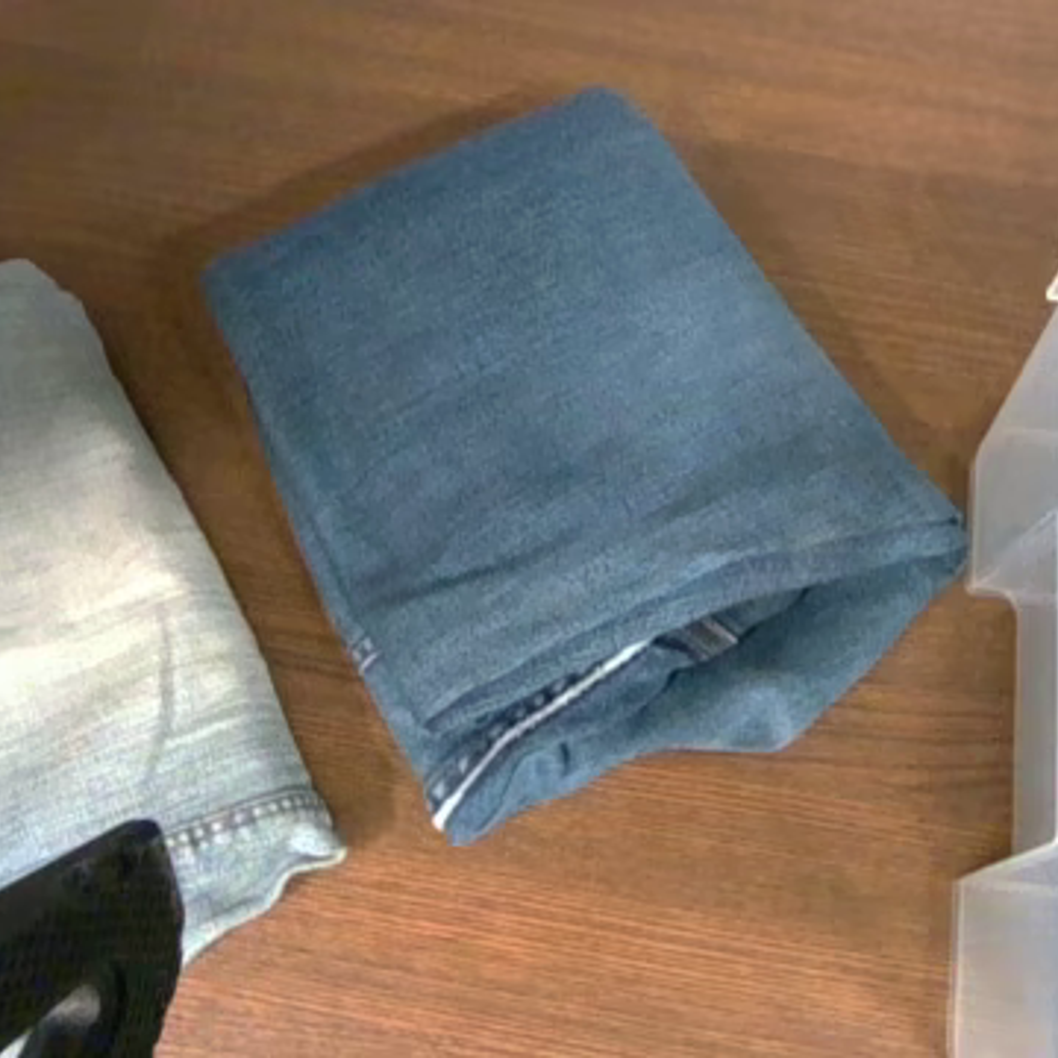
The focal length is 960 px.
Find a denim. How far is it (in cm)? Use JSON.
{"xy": [630, 539], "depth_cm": 31.0}
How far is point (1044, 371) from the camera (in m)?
0.294
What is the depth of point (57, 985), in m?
0.076
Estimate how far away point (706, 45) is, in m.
0.459
